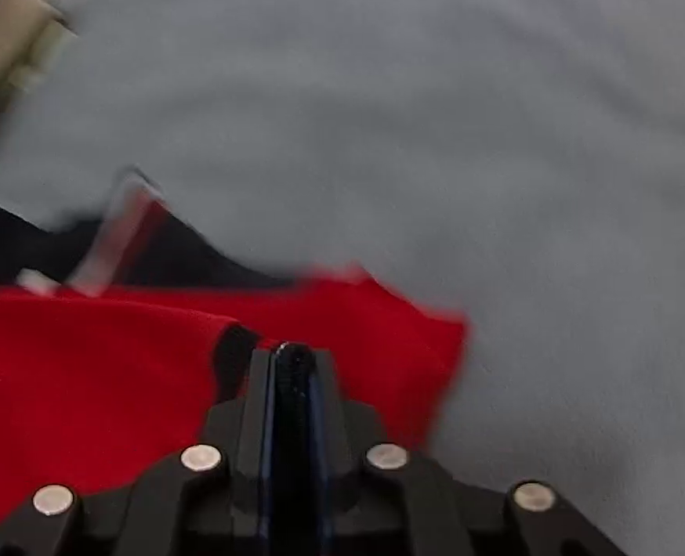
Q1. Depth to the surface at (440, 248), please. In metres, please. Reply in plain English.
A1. From the lens, the surface at (440, 248) is about 0.180 m away.

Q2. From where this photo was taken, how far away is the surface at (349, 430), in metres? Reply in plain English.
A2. From where the picture was taken, the surface at (349, 430) is about 0.093 m away.

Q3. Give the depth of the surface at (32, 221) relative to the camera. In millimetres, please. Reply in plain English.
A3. The distance between the lens and the surface at (32, 221) is 230 mm.

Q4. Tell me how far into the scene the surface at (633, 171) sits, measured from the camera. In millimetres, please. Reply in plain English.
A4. The camera is separated from the surface at (633, 171) by 182 mm.

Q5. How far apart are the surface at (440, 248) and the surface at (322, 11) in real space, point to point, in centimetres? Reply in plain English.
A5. Between the surface at (440, 248) and the surface at (322, 11), the distance is 20.3 cm.

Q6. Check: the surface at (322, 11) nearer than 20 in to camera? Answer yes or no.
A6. yes

